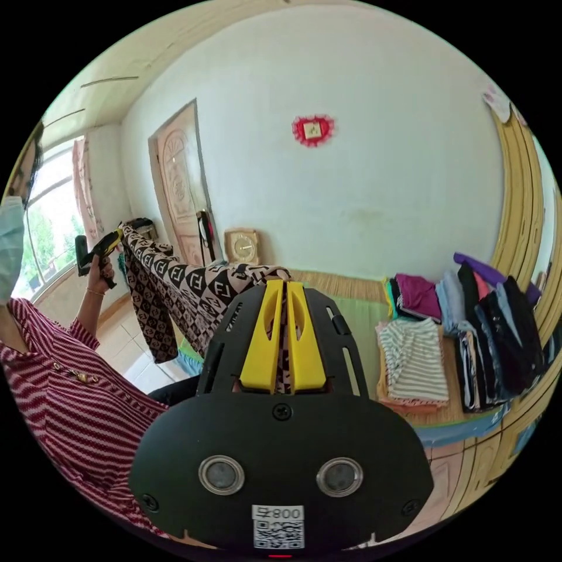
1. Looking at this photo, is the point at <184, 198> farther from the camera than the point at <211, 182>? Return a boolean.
true
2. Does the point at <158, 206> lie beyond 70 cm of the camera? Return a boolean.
true
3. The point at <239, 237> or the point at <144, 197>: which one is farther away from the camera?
The point at <144, 197>, it's more distant.
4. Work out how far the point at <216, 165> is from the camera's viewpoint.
117 cm from the camera.
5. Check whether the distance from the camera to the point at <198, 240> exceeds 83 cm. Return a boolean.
true
